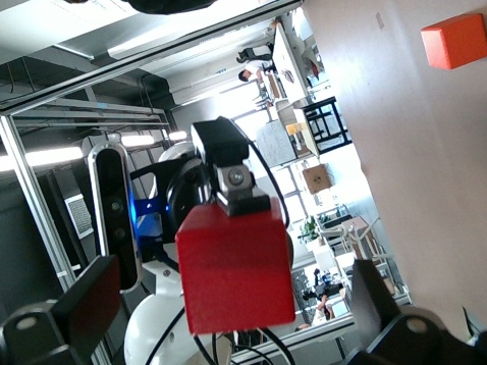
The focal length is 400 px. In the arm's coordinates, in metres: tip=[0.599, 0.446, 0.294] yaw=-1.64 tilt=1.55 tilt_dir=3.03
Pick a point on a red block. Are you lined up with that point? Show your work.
Red block: pixel (453, 41)
Spot straight below the gripper: (239, 267)
Offset right in the picture ≈ -0.045 m, after correcting for the viewing angle (in raw pixels, the point is right of the landing spot)
Offset up in the picture ≈ -0.280 m, after correcting for the viewing angle (in raw pixels, the point is above the landing spot)
Picture right, in the arm's axes = (cos(yaw), sin(yaw)) = (cos(-1.64), sin(-1.64)) = (-0.069, -0.998)
Picture up, in the arm's axes = (-sin(yaw), cos(yaw)) = (0.998, -0.069)
Move = offset right · picture right + offset up · picture up = -0.045 · (-0.069, -0.998) + (-0.280) · (0.998, -0.069) = (-0.276, 0.064) m
Goal = tip + move = (0.599, 0.446) + (-0.276, 0.064) = (0.323, 0.510) m
Distance to move = √((-0.276)² + 0.064²) = 0.283 m
Lined up (within 0.02 m)? 0.283 ≥ 0.02, so no
